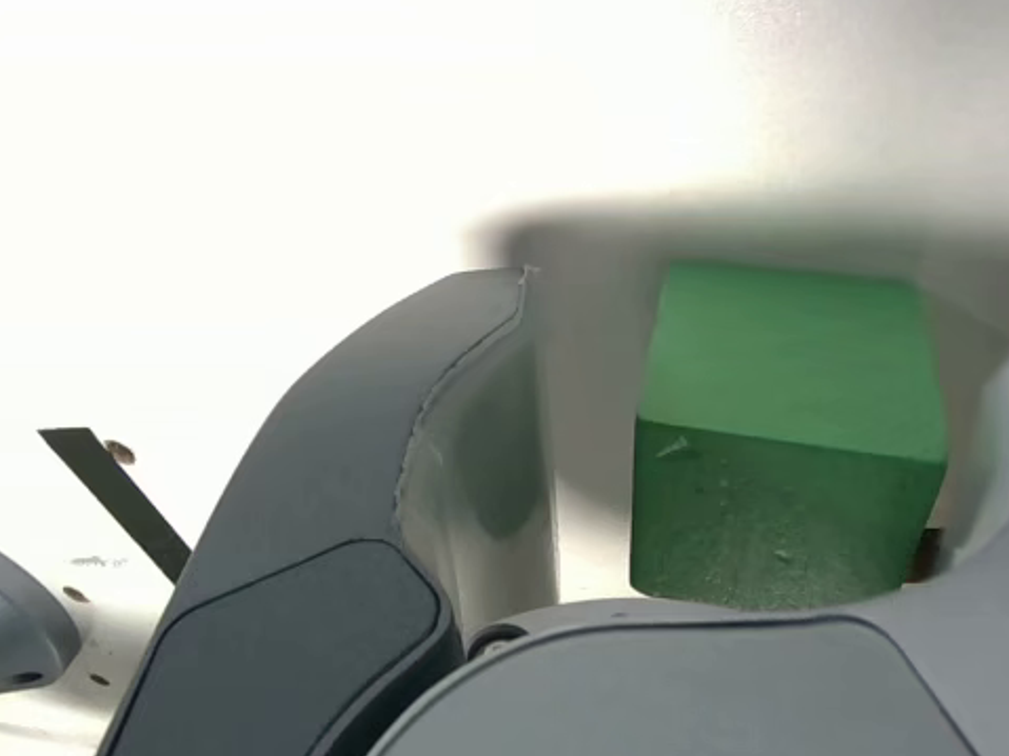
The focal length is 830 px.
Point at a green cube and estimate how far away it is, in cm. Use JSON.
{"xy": [790, 441], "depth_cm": 10.0}
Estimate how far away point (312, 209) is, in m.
0.152
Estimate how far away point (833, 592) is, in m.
0.111
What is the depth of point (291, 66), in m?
0.134
